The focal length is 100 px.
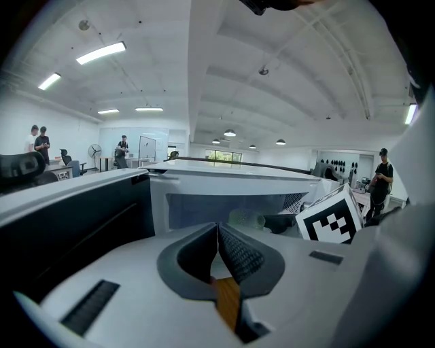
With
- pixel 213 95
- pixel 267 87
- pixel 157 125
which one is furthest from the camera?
pixel 157 125

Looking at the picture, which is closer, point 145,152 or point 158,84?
point 158,84

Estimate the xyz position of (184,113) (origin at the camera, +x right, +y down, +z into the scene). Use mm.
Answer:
(-1864, -3470, 5253)

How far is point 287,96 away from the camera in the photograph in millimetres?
3248

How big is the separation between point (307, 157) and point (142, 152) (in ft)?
30.712

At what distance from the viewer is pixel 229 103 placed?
451.9 cm

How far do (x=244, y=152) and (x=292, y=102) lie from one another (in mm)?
4868

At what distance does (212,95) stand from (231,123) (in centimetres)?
285.7

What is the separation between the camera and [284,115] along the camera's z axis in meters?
4.778

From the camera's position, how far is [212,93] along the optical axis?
12.741 ft

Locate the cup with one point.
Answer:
[244, 219]

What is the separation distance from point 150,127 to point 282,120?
25.683 feet

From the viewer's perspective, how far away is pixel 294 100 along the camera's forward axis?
10.892ft

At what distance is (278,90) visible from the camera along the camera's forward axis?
3020mm

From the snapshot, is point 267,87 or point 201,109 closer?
point 267,87

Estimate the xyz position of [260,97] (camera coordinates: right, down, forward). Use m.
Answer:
(1.934, -3.381, 3.746)

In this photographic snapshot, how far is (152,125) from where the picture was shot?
490.5 centimetres

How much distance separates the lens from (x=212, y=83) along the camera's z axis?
3274 millimetres
